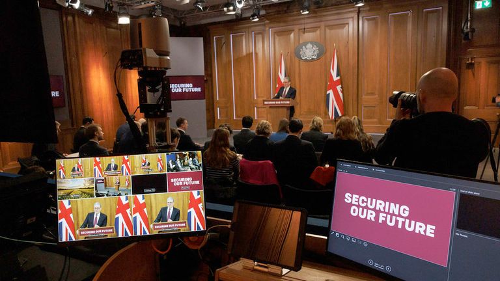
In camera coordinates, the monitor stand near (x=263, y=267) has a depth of 157 centimeters.
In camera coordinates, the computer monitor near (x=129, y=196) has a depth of 170 centimeters.
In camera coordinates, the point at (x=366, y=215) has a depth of 143 centimeters.
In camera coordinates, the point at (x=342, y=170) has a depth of 148 centimeters.
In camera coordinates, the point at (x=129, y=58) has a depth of 182 centimeters.
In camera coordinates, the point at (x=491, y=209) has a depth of 123 centimeters.
